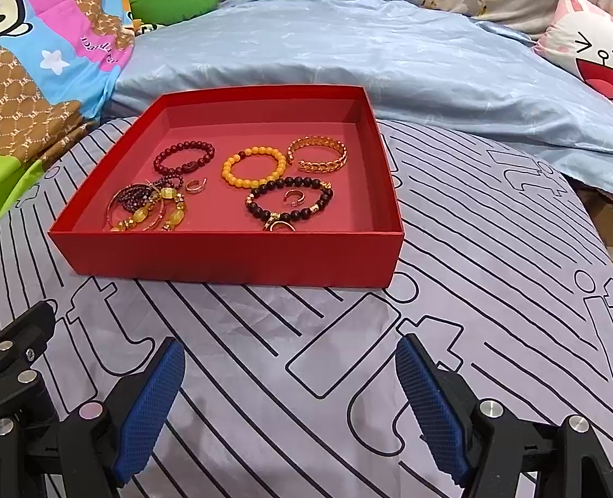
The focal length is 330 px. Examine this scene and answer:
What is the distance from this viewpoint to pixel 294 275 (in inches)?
8.25

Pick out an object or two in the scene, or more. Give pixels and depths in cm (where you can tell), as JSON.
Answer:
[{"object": "red tray", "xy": [234, 260], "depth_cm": 20.1}, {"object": "small ring", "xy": [292, 198]}, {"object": "striped bedsheet", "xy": [343, 434], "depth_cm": 15.6}]

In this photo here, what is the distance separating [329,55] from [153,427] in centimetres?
54.8

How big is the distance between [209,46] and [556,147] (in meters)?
0.654

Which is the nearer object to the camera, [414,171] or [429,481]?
[429,481]

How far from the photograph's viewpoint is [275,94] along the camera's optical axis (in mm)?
353

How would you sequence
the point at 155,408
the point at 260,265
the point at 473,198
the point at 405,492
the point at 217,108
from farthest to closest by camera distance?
the point at 217,108, the point at 473,198, the point at 260,265, the point at 405,492, the point at 155,408

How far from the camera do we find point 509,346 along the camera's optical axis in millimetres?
184

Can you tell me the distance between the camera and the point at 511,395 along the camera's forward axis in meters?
0.162

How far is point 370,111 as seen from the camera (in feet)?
0.980

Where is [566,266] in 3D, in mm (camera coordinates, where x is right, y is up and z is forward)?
(225, -14, 227)

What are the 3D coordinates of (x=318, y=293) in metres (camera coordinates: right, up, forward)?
(0.008, -0.029, 0.216)

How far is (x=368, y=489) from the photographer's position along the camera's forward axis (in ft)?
0.444

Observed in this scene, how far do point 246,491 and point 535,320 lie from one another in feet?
0.702

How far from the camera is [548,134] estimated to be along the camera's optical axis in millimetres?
429

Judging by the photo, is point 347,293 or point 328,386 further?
point 347,293

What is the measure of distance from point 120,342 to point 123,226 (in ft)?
0.346

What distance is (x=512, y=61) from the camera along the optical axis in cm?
61.2
